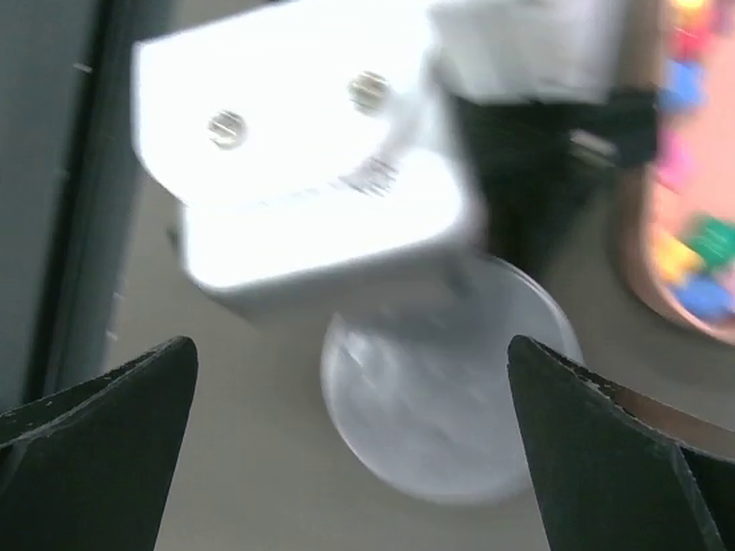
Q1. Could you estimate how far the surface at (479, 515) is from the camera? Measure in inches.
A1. Looks like 9.4 in.

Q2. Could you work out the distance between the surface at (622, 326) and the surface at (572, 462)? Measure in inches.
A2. 5.6 in

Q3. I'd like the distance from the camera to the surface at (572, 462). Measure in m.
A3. 0.107 m, roughly.

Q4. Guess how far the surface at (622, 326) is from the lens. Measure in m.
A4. It's about 0.229 m away.

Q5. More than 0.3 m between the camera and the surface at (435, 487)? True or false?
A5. False.

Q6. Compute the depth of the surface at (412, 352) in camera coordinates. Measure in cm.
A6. Close to 17.2 cm.

